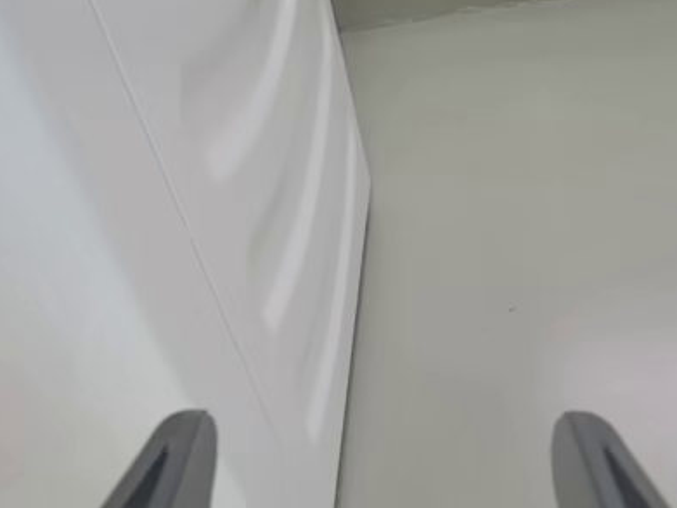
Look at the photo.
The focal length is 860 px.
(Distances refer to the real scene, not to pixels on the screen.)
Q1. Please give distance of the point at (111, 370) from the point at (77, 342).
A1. Best guess: 18 mm.

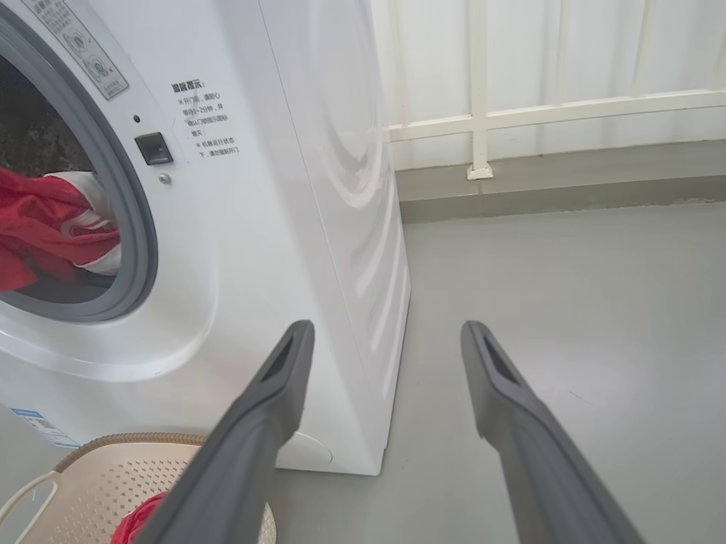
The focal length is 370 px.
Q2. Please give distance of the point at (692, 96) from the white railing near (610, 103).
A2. Best guess: 203 mm.

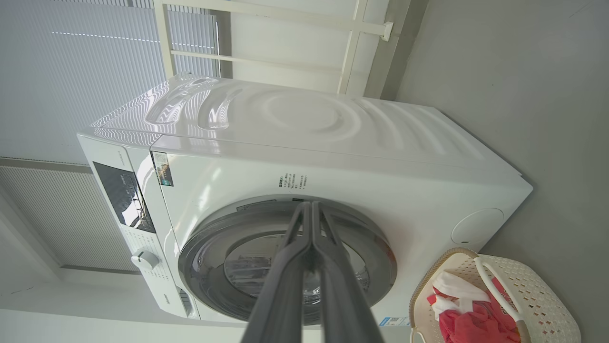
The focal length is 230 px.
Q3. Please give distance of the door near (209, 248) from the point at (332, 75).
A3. Best guess: 1093 mm.

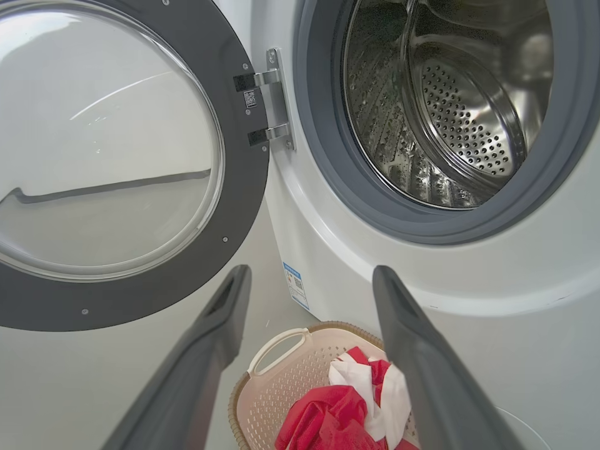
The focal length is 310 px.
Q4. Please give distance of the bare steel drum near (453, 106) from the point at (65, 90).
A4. Best guess: 651 mm.

